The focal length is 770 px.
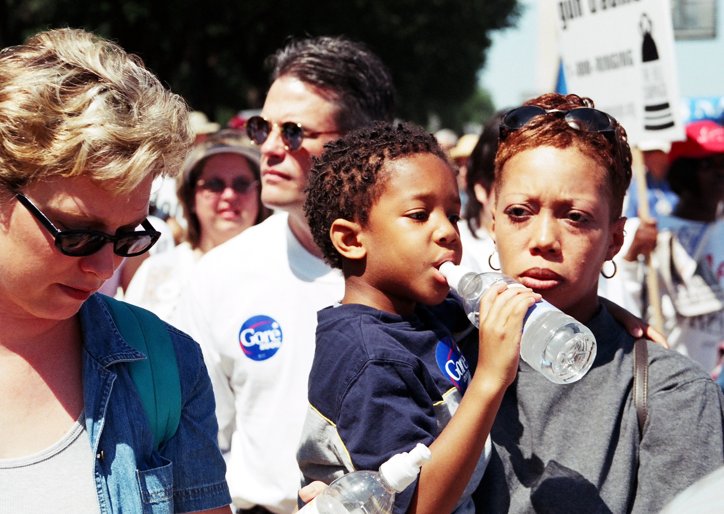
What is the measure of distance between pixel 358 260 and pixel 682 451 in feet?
3.40

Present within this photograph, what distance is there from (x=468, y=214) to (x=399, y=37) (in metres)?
24.0

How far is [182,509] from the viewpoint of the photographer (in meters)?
2.03

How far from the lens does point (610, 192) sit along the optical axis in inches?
90.6

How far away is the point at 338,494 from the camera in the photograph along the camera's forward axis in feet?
5.99

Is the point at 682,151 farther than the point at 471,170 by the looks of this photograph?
Yes

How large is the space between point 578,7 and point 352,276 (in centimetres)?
301

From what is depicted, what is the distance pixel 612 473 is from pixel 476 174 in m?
2.85

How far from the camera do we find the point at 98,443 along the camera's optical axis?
6.11ft

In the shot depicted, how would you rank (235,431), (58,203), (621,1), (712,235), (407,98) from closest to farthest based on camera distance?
(58,203), (235,431), (621,1), (712,235), (407,98)

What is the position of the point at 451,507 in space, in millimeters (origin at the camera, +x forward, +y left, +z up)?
(1906, -221, -616)

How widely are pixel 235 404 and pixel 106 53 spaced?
168 centimetres

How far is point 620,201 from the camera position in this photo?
2.38m

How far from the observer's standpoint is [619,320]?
247 cm

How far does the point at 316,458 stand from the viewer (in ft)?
7.02

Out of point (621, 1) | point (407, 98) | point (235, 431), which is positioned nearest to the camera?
point (235, 431)

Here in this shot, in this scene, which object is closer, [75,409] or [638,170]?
[75,409]

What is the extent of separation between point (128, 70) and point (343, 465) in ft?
3.81

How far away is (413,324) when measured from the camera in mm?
2277

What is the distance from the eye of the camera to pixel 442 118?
53.0 m

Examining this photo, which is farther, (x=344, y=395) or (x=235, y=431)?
(x=235, y=431)

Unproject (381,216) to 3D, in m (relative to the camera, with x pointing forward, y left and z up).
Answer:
(2.26, -0.06, 0.12)

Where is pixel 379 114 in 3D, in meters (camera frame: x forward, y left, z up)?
(3.80, -0.08, 0.70)
